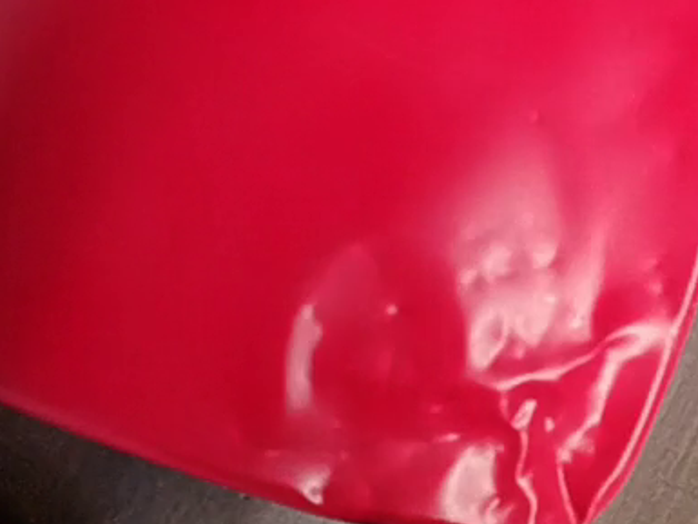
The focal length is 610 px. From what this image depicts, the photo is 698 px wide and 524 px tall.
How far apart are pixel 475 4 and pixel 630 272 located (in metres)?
0.05

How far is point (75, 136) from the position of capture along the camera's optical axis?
0.317 ft

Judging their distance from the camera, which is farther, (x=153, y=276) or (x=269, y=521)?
(x=269, y=521)

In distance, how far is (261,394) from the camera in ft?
0.30

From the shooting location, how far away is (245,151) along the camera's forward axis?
93mm

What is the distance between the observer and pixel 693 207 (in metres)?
0.09

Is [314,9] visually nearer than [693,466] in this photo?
Yes

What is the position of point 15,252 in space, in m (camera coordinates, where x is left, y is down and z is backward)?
(0.057, -0.001, -0.095)

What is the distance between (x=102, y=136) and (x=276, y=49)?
3.3cm

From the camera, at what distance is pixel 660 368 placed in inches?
3.64

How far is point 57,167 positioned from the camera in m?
0.10

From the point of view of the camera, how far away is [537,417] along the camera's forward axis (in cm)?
9.1

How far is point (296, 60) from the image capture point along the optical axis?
9.1 cm

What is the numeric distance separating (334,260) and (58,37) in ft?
0.22

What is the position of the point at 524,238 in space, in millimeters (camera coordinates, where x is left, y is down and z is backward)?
(-26, -3, -89)

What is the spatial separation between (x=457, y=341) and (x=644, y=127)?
0.05 m

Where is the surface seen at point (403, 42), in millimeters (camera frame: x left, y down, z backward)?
(-8, -33, -88)

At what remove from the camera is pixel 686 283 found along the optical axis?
3.59 inches

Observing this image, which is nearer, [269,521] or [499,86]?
[499,86]

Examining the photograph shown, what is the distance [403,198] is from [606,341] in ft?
0.13

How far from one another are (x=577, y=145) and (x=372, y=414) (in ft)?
0.17
